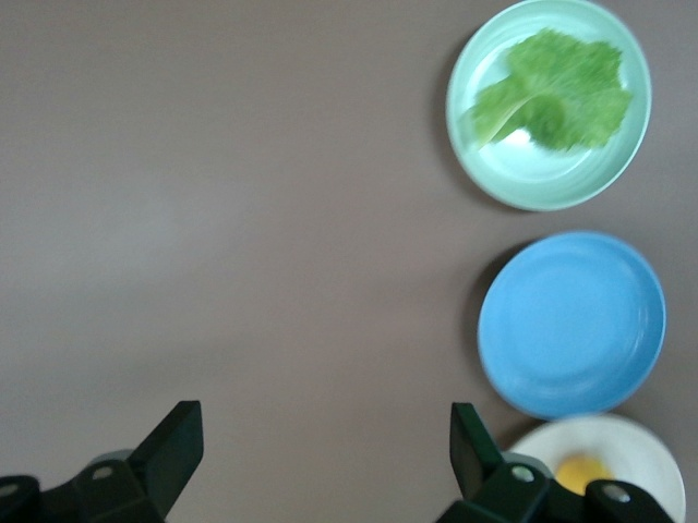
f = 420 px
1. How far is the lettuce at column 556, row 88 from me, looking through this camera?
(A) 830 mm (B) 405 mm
(B)
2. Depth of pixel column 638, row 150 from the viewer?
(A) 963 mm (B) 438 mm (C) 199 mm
(B)
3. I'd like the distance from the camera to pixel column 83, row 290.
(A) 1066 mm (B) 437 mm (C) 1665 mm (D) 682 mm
(B)
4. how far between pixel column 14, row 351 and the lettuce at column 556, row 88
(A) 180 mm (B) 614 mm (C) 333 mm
(B)
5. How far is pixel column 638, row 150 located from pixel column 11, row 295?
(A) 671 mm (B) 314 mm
(A)
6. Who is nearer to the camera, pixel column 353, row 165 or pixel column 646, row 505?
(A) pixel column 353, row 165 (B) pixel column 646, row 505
(B)
